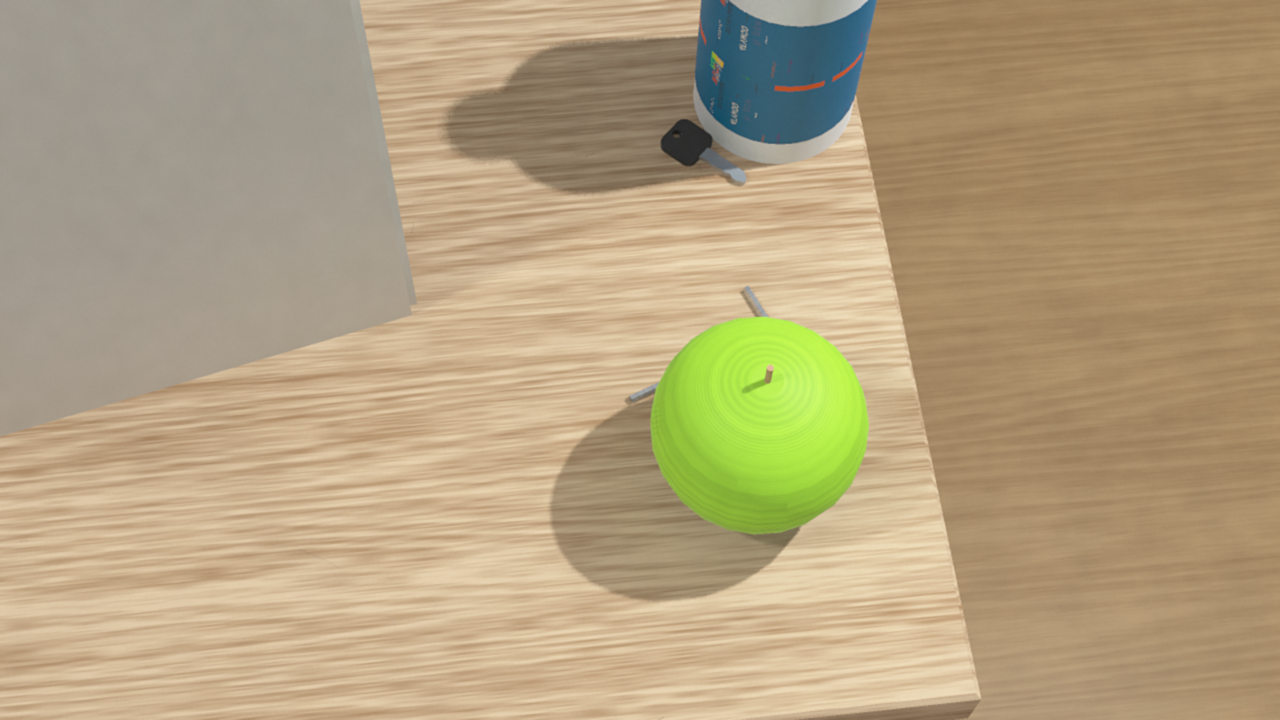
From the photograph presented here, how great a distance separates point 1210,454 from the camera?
1503mm

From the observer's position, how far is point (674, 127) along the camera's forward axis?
0.75 m

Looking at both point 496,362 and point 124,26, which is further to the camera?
point 496,362

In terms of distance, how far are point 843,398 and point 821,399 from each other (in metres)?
0.01

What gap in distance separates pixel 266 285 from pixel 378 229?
0.05 meters

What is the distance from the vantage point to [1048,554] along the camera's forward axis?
1458 mm

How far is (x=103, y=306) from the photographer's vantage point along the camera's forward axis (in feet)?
2.06

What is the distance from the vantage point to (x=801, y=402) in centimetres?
61.5

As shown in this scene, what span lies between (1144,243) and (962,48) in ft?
0.87

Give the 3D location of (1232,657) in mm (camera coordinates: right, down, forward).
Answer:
(484, 243, 1421)

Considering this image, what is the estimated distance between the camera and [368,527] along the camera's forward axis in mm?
667

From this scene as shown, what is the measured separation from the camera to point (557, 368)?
2.297 ft

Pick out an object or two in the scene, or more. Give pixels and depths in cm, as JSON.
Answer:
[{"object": "key", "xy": [697, 149], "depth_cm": 74.5}]

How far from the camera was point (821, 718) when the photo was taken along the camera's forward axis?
2.107 feet

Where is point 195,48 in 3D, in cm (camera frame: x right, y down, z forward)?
(-13.4, -9.4, 52.5)

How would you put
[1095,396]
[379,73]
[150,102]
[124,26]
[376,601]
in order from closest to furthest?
1. [124,26]
2. [150,102]
3. [376,601]
4. [379,73]
5. [1095,396]

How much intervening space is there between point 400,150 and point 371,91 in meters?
0.17

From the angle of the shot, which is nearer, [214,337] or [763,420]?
[763,420]
